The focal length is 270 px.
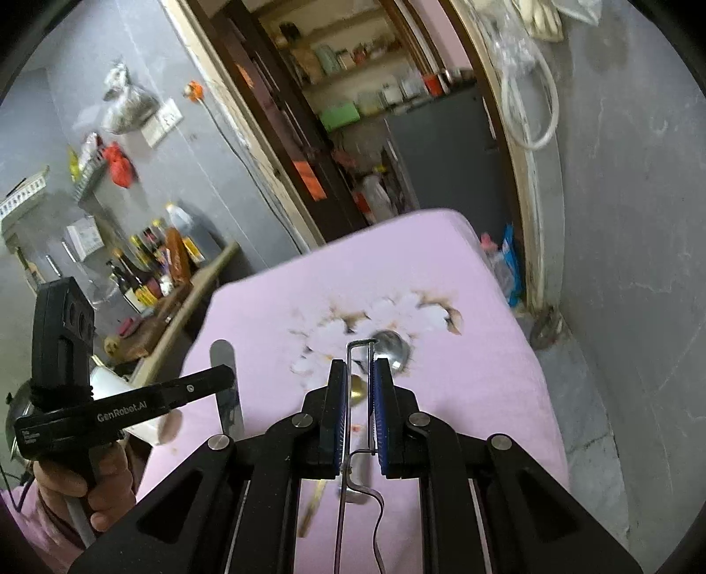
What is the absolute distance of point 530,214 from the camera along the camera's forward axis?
708 millimetres

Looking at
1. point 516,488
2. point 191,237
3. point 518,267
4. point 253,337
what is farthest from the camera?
point 518,267

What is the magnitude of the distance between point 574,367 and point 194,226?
138.8 centimetres

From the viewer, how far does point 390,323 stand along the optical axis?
26.3 centimetres

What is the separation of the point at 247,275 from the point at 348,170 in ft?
3.62

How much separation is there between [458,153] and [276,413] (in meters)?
1.08

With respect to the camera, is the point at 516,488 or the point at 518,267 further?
the point at 518,267

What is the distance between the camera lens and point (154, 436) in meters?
0.25

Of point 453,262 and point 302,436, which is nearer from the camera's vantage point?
point 302,436

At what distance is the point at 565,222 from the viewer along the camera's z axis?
0.66m

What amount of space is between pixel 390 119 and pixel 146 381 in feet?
3.61

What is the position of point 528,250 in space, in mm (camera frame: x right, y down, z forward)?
(623, -167, 819)

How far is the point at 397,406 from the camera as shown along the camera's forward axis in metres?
0.07

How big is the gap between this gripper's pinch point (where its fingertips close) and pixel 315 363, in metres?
0.15

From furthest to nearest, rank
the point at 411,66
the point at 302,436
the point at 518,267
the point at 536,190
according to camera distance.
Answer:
the point at 411,66 > the point at 518,267 > the point at 536,190 > the point at 302,436

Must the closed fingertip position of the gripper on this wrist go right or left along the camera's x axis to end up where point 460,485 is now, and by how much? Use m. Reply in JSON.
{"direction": "right", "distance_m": 0.020}

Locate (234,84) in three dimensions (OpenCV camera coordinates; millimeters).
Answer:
(-349, -614, 546)

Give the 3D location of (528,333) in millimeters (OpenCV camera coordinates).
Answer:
(708, 148, 939)

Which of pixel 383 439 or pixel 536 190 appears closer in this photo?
pixel 383 439

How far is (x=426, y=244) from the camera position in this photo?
1.078 ft

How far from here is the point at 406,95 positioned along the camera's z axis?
1395mm

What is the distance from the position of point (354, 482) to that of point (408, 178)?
3.588 ft

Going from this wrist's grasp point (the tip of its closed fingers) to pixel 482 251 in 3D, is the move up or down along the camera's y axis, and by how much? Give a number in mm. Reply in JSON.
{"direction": "up", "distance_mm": 87}

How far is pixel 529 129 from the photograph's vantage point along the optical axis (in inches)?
19.87

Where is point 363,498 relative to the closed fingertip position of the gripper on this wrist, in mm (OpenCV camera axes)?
(5, 95, 13)

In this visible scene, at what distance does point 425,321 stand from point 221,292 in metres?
0.42

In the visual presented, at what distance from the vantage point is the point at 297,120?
1234 mm
